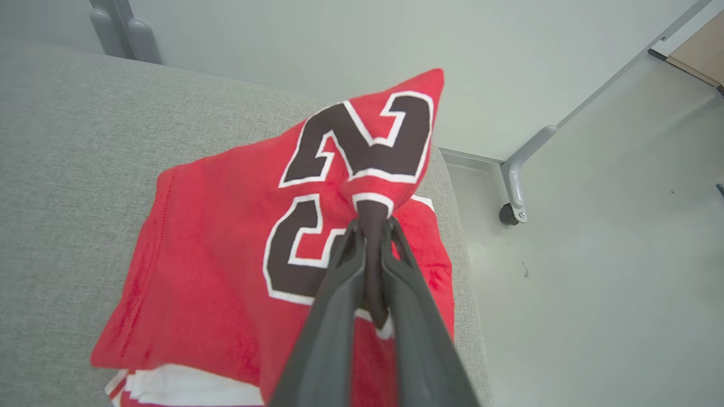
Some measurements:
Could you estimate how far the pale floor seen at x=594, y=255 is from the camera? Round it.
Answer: ~92cm
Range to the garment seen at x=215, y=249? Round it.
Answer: ~17cm
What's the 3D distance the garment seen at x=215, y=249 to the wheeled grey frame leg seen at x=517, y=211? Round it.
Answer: ~93cm
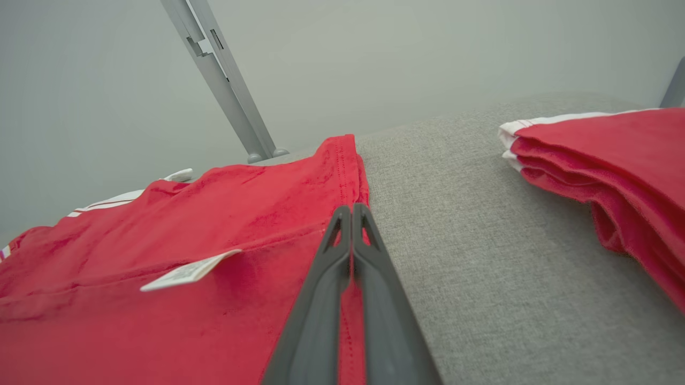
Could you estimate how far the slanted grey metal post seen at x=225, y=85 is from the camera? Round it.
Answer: ~56cm
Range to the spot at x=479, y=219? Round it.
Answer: ~17cm
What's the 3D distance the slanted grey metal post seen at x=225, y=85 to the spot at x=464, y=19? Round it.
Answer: ~49cm
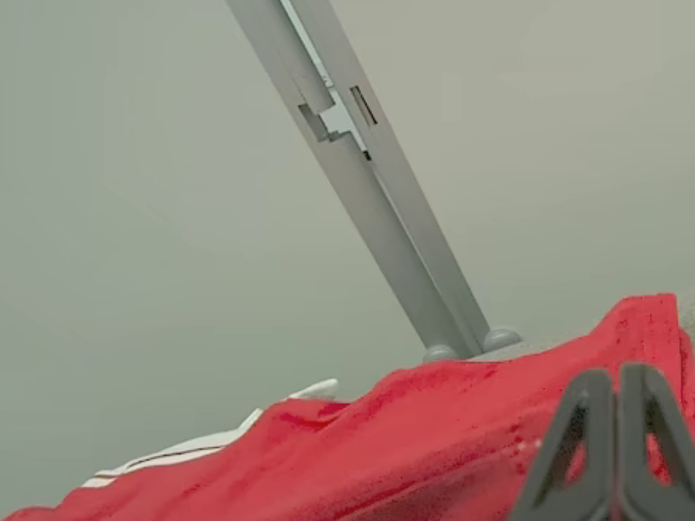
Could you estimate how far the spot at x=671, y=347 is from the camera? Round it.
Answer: ~32cm
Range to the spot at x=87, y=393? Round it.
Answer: ~96cm
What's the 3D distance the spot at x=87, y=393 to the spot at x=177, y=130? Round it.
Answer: ~35cm
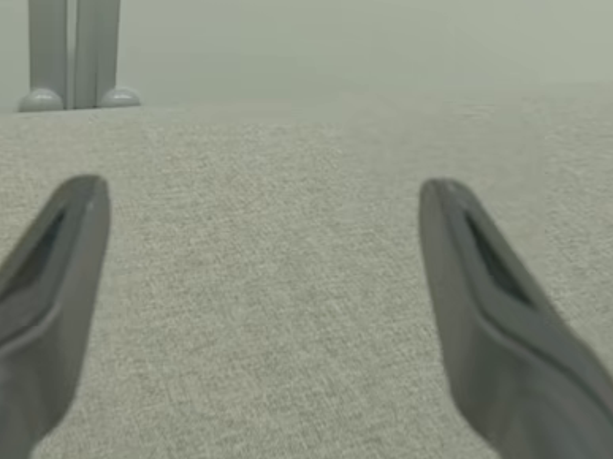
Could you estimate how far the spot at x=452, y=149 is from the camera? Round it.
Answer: ~41cm
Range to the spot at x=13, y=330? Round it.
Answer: ~8cm
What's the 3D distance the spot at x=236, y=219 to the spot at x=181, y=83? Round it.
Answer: ~45cm
